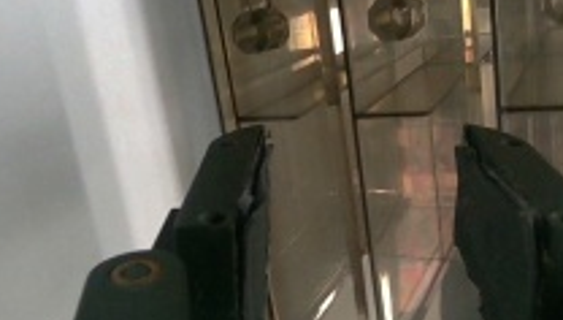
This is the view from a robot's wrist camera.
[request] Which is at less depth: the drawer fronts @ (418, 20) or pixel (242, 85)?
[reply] drawer fronts @ (418, 20)
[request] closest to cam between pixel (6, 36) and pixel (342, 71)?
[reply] pixel (6, 36)
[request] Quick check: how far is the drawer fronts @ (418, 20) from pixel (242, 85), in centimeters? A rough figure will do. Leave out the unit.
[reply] 5
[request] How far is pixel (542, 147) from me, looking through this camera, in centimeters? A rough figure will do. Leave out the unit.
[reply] 11
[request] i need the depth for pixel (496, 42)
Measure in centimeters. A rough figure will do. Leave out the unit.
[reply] 12
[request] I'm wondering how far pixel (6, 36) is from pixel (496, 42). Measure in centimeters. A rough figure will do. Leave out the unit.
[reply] 9
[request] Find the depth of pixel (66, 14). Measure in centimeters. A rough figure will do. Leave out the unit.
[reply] 12
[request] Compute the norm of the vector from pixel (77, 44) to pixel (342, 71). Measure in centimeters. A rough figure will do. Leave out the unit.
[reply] 6
